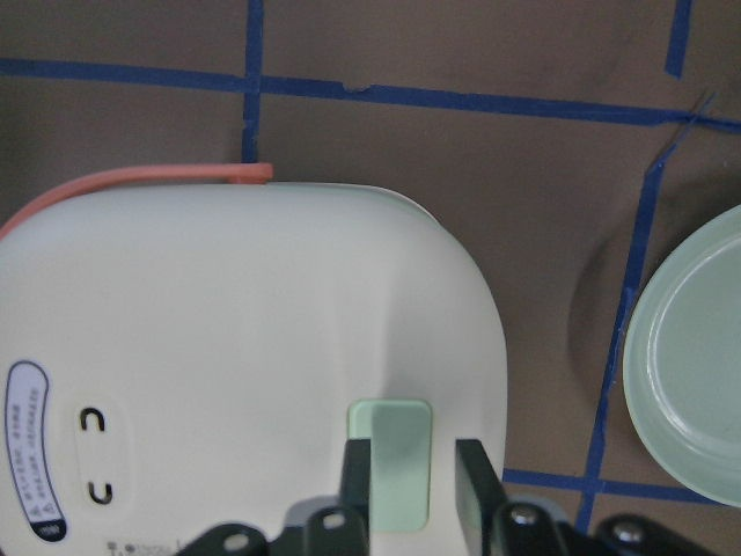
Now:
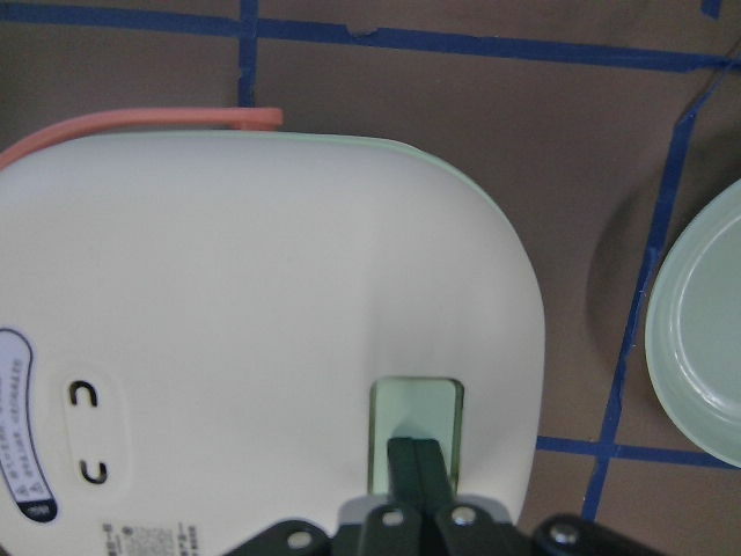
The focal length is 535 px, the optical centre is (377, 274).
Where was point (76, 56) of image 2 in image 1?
[93, 107]
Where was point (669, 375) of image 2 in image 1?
[648, 411]
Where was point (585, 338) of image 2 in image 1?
[567, 375]
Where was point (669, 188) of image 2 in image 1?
[643, 232]
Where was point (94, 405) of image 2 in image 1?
[102, 431]
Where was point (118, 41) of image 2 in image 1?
[132, 94]
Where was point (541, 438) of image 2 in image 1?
[527, 473]
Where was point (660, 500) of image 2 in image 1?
hidden
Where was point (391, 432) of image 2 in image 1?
moved
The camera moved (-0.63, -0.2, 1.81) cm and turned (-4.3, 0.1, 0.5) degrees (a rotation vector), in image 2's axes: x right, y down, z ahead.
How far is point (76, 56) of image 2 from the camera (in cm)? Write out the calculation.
Same point in image 1: (93, 107)
Lens distortion: small
Without the rotation = (93, 107) rotated by (4.3, -0.1, -0.5) degrees = (83, 64)
Parallax in y = 64 - 56 = 8 px, too small to triangulate
Depth ~ 30.4 cm
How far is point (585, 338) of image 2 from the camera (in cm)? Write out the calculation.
Same point in image 1: (567, 375)
Lens distortion: small
Without the rotation = (567, 375) rotated by (4.3, -0.1, -0.5) degrees = (565, 332)
Parallax in x = 565 - 585 = -20 px
Pixels from centre = 565 - 377 = 188 px
Depth = (focal length * move right - pixels from centre * move ahead) / parallax = (535 * (-0.63) - 188 * 1.81) / (-20) = (-337.05 - 340.28) / (-20) = -677.33 / (-20) = 33.9 cm
